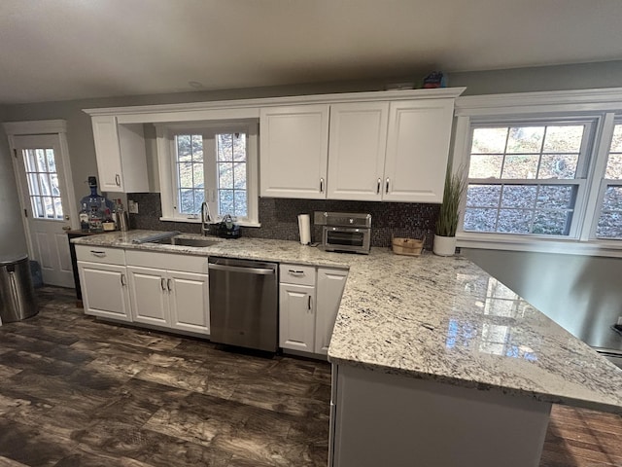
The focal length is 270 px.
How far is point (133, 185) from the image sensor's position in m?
2.94

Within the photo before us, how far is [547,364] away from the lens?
0.90 metres

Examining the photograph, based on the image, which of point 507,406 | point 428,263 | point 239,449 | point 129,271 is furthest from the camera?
point 129,271

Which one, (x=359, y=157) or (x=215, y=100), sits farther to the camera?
(x=215, y=100)

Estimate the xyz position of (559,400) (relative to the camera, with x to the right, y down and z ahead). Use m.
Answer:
(0.71, 0.47, 0.76)

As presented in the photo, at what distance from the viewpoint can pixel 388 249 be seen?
2.47 m

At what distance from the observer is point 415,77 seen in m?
2.29

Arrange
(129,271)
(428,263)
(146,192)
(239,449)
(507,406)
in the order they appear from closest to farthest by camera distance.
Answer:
1. (507,406)
2. (239,449)
3. (428,263)
4. (129,271)
5. (146,192)

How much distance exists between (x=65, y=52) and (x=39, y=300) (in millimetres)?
3024

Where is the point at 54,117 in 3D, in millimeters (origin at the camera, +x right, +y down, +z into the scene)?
(-3213, -1457, 3340)

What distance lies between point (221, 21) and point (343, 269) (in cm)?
181

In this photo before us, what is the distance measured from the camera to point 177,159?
306cm

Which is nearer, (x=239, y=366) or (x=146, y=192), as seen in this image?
(x=239, y=366)

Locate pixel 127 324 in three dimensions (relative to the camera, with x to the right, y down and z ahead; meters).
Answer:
(-1.95, 0.97, 2.83)

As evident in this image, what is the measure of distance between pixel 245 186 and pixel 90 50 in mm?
1557

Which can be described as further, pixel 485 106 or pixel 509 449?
pixel 485 106

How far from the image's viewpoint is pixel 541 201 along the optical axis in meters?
2.29

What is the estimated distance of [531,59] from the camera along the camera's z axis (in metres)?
1.98

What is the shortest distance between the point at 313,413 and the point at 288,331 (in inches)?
25.7

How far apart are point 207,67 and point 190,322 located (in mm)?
2263

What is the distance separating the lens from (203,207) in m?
2.87

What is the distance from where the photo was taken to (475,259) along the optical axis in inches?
94.7

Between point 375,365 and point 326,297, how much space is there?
1.26m
